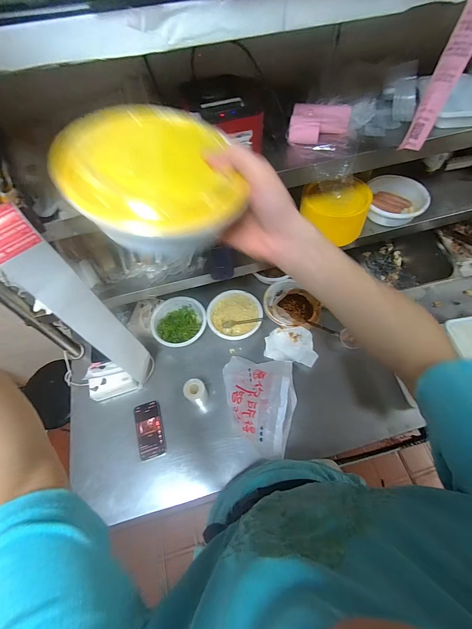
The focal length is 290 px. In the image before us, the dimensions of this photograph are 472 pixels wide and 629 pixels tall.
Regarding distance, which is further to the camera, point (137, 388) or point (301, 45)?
point (137, 388)

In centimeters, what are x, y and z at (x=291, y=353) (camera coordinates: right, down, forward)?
(16.7, 11.7, 87.2)

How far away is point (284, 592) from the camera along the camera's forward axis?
22.3 cm

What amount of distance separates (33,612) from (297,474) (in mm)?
414

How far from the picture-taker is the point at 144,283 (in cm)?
74.6

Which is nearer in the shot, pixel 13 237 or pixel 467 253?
pixel 13 237

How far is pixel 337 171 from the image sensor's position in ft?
1.890

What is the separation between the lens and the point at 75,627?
0.201 metres

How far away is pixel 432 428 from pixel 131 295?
2.208 ft

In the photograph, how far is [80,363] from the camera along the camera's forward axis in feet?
2.967

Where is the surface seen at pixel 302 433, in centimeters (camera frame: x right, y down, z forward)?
(18.5, 33.3, 80.5)

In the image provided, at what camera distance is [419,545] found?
0.223 meters

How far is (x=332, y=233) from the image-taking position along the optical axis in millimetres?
744

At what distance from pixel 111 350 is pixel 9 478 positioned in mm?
482

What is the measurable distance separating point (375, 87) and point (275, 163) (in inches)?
12.63

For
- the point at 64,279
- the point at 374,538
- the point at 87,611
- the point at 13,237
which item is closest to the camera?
the point at 87,611

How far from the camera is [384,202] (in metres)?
0.848

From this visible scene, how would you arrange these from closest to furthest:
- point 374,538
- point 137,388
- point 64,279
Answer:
1. point 374,538
2. point 64,279
3. point 137,388

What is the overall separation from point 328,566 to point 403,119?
0.791 metres

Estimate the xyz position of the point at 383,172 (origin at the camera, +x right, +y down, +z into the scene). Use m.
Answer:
(0.516, -0.497, 1.007)

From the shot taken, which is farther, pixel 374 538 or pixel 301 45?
pixel 301 45

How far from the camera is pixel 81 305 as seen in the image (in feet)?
1.968

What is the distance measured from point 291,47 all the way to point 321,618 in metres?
0.953
